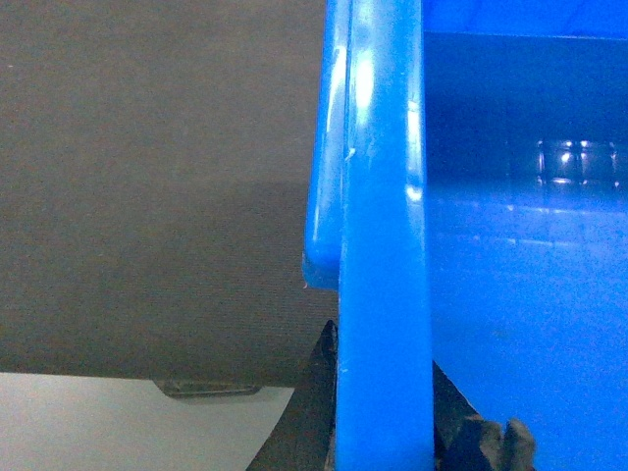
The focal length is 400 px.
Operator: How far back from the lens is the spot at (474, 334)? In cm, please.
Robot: 21.6 centimetres
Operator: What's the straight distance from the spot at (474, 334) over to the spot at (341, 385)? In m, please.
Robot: 0.174 metres
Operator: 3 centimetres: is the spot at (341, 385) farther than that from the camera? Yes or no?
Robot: yes
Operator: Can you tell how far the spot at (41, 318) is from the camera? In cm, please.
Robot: 30.6 centimetres
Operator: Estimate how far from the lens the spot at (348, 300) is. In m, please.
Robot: 0.067 metres
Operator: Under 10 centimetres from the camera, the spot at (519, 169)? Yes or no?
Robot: no
